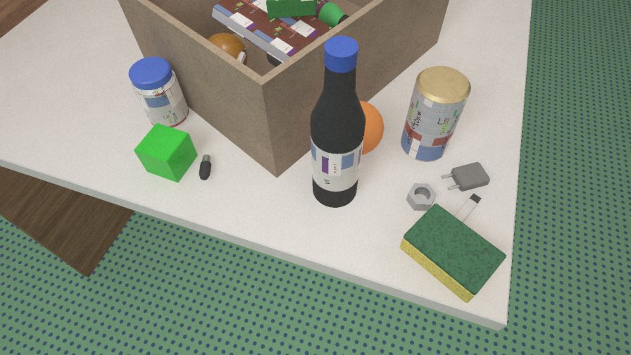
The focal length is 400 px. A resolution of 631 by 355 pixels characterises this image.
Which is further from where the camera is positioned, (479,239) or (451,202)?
(451,202)

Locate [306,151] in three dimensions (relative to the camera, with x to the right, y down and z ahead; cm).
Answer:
(-1.3, -3.8, 57.2)

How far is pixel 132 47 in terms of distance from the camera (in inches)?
28.28

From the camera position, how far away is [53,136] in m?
0.60

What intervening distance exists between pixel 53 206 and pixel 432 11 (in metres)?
0.94

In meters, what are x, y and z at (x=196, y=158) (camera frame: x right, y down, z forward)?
(-0.172, -0.028, 0.573)

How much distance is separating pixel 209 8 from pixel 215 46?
0.26m

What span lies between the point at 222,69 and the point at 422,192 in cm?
29.7

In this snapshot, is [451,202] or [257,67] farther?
[257,67]

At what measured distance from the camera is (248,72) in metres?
0.42

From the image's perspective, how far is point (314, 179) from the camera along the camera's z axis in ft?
1.63

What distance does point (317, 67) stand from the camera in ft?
1.54

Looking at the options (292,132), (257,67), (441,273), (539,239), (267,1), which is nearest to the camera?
(441,273)

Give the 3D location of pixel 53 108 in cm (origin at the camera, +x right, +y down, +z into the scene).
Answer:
(-41.8, -11.1, 63.4)

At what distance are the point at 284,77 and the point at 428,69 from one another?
18.6cm

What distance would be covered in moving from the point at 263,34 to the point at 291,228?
288mm

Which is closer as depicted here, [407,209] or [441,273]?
[441,273]

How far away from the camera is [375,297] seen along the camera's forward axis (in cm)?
110.4

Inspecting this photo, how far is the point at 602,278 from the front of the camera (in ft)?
3.69

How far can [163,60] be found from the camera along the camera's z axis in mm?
553

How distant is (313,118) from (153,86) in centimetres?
25.4

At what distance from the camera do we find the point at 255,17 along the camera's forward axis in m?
0.60

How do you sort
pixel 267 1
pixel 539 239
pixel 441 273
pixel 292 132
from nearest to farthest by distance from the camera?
pixel 441 273, pixel 292 132, pixel 267 1, pixel 539 239
